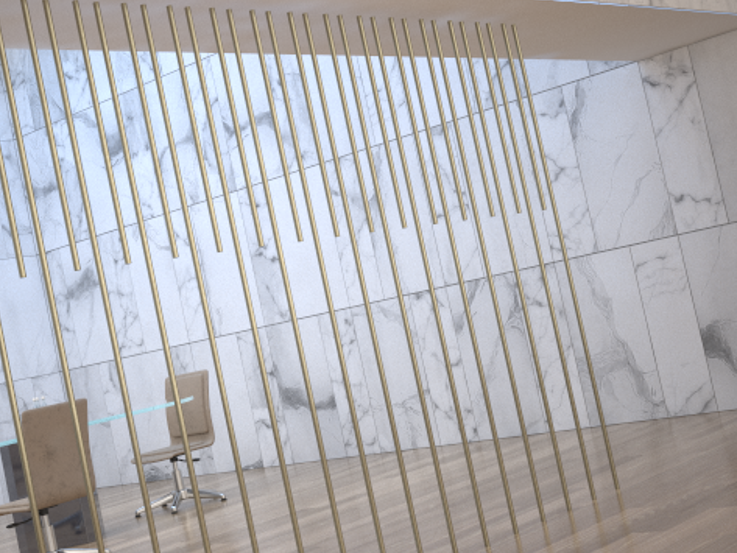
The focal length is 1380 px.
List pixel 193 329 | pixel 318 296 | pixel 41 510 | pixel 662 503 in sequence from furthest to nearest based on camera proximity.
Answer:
1. pixel 193 329
2. pixel 318 296
3. pixel 41 510
4. pixel 662 503

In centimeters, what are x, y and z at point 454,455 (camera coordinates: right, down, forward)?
(62, 133, 1037)

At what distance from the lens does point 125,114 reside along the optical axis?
43.3ft

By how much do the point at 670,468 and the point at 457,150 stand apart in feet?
13.1

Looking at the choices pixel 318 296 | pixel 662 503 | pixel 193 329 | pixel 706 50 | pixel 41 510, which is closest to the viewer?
pixel 662 503

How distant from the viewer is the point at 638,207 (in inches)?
395

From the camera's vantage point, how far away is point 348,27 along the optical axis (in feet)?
22.0

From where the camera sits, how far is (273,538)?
7850 mm

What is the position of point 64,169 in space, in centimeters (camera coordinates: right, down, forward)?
(-309, -110, 1384)

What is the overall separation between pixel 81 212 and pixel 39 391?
1910mm

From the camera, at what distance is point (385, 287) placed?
1149cm

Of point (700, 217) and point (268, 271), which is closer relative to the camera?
point (700, 217)

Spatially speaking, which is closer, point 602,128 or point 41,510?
point 41,510

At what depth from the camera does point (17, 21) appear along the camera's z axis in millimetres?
5226

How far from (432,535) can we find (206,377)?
410 cm

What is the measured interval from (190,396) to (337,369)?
2.38 m

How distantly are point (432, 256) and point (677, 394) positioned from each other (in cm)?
224

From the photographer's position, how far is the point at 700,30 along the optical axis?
919 cm

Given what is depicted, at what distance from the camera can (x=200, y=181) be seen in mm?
12672

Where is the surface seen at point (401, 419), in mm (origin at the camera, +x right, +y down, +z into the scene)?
(261, 1185, 11530)

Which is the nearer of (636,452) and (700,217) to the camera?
(636,452)

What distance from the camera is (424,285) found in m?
11.2

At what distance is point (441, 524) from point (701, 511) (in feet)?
4.94
